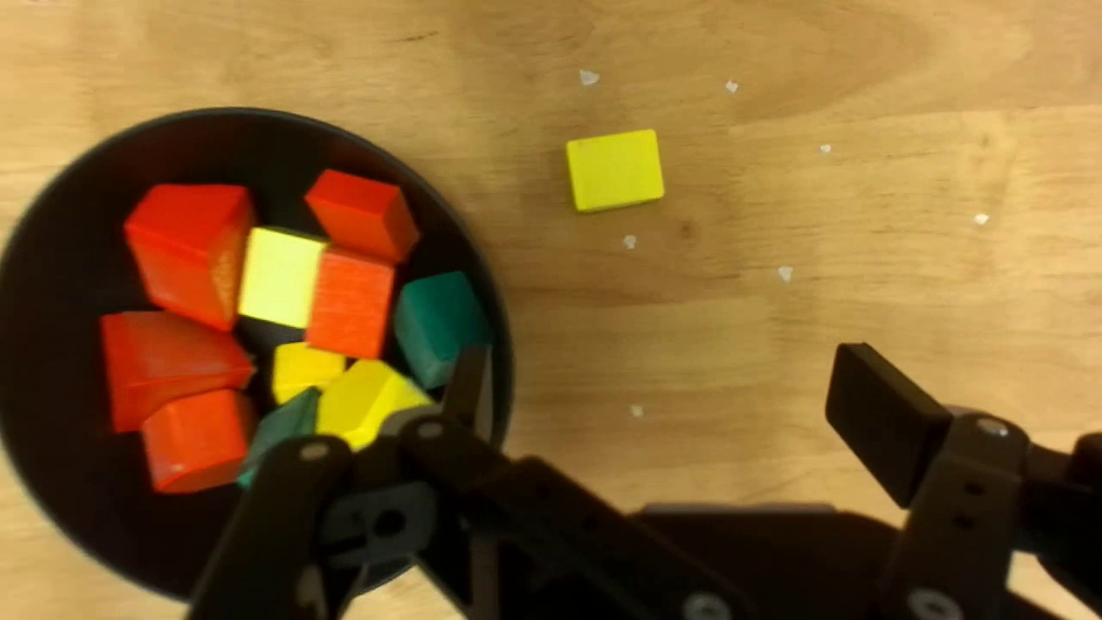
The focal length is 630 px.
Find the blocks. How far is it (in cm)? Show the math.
Position in the image: (352, 302)
Endpoints: (341, 353), (361, 255)
Apparent size = √((361 − 341)² + (353 − 255)²) = 100 px
True size ≈ 3.7 cm
Depth = focal length × true size ÷ apparent size = 630 × 3.7 ÷ 100 = 23.3 cm
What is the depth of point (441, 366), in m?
0.226
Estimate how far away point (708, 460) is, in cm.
29.4
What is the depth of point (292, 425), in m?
0.228
